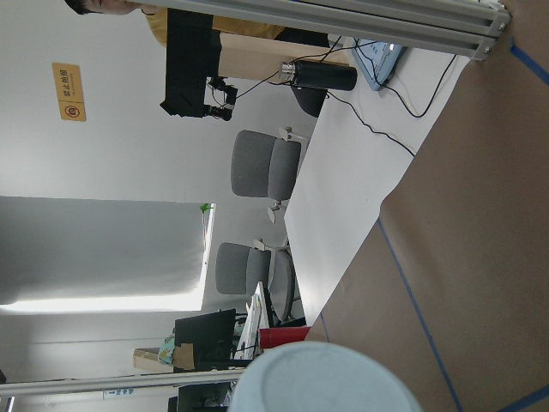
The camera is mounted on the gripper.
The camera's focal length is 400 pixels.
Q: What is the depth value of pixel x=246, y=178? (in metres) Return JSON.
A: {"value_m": 2.577}
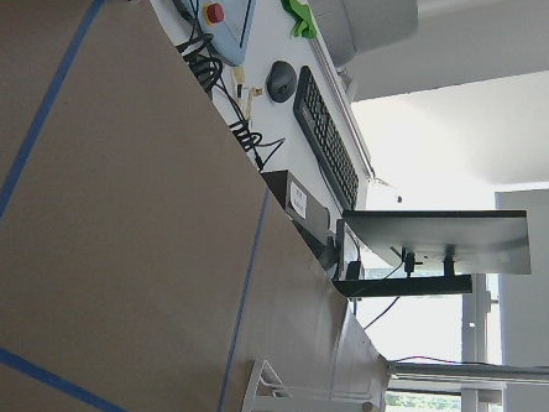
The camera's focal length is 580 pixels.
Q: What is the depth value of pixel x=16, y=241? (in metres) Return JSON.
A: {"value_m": 0.436}
